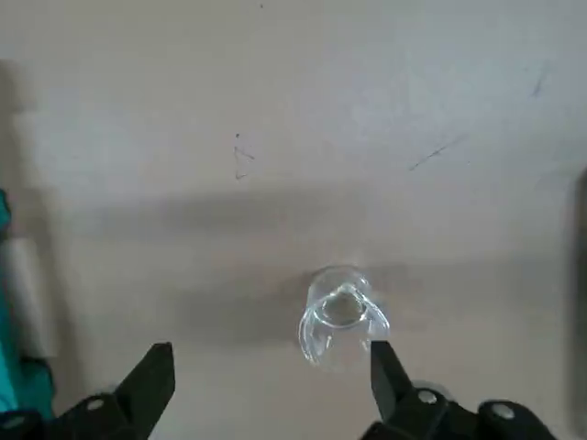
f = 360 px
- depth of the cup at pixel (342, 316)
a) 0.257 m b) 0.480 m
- a
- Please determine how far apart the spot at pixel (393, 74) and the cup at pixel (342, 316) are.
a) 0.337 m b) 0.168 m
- b
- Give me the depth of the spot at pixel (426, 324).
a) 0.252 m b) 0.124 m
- a
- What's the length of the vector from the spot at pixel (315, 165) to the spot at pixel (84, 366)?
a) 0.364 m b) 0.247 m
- b
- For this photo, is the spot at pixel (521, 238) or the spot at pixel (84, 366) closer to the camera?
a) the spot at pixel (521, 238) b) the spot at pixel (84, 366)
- a
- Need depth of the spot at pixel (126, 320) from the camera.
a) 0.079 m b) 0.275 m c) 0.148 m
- b
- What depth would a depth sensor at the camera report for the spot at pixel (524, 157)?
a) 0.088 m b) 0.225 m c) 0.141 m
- b
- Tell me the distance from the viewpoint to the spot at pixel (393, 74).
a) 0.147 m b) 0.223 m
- b
